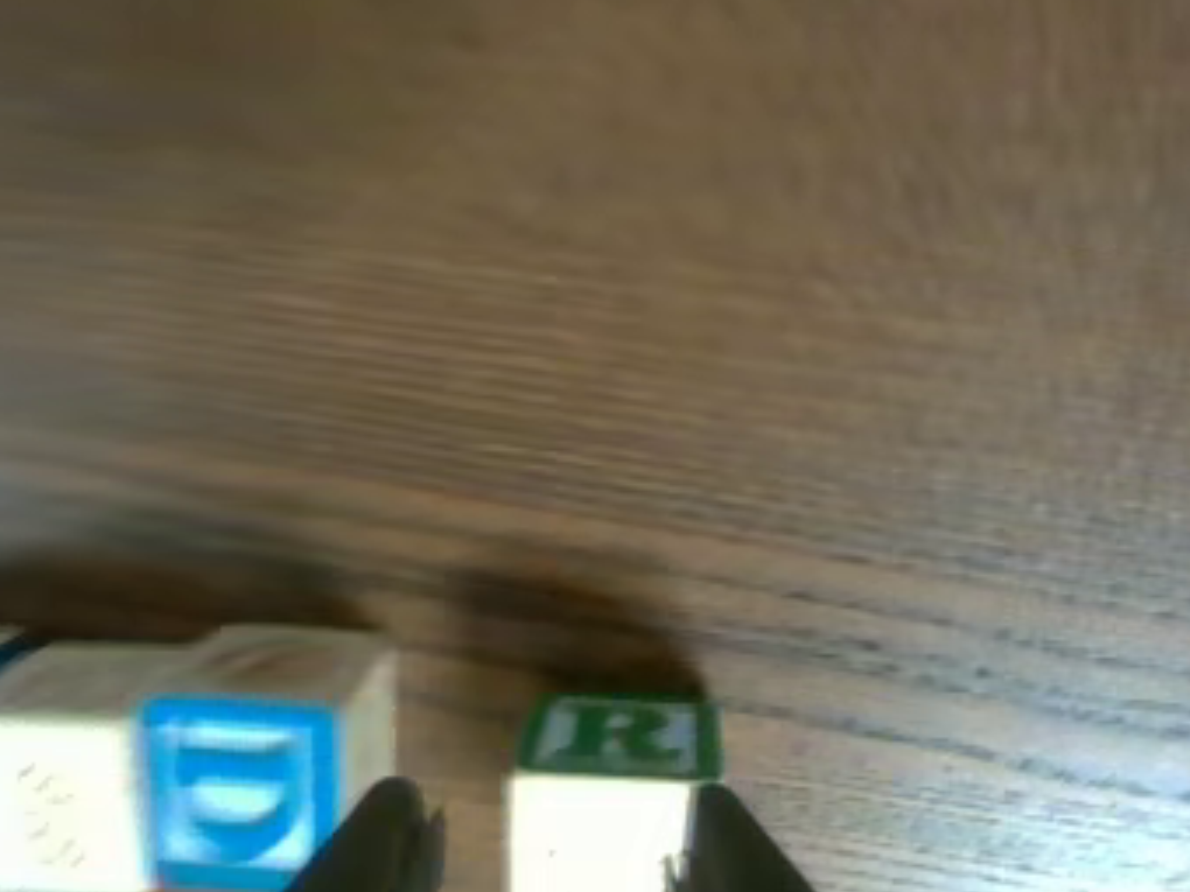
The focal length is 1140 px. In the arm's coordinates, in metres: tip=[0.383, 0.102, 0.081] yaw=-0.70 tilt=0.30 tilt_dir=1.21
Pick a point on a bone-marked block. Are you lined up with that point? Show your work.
Bone-marked block: pixel (621, 753)
Spot straight below the gripper: (606, 563)
Error right in the picture ≈ 0.004 m
Error up in the picture ≈ -0.022 m
Picture right, in the arm's axes = (cos(yaw), sin(yaw)) = (cos(-0.70), sin(-0.70)) = (0.765, -0.644)
Picture up, in the arm's axes = (-sin(yaw), cos(yaw)) = (0.644, 0.765)
Move = error right × picture right + error up × picture up = 0.004 × (0.765, -0.644) + (-0.022) × (0.644, 0.765) = (-0.011, -0.019) m
Target = tip + move = (0.383, 0.102) + (-0.011, -0.019) = (0.372, 0.083) m
Distance to move = √((-0.011)² + (-0.019)²) = 0.022 m
Lined up (within 0.02 m)? 0.022 ≥ 0.02, so no
